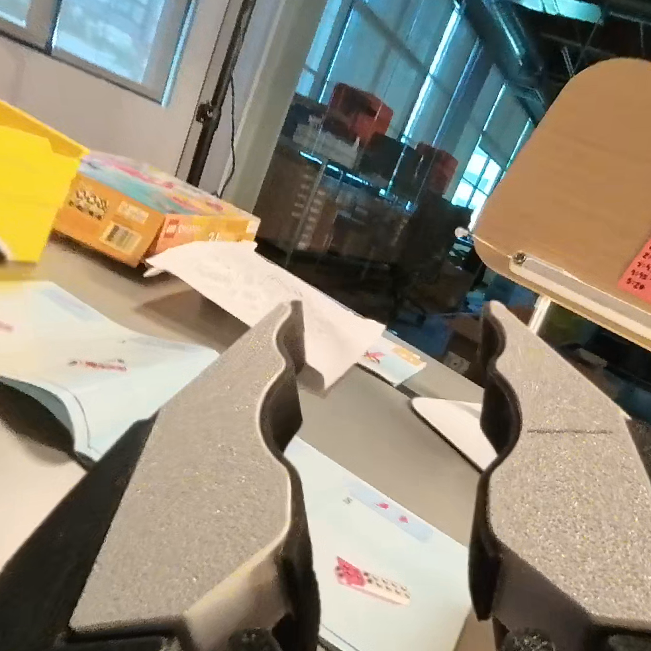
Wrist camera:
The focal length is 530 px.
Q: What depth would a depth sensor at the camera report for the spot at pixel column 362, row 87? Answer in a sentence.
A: The camera is separated from the spot at pixel column 362, row 87 by 5.07 metres.
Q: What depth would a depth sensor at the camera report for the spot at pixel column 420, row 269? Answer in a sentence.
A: The camera is separated from the spot at pixel column 420, row 269 by 4.13 metres.
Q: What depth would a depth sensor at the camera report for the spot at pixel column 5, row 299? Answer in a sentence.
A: The camera is separated from the spot at pixel column 5, row 299 by 0.40 metres.
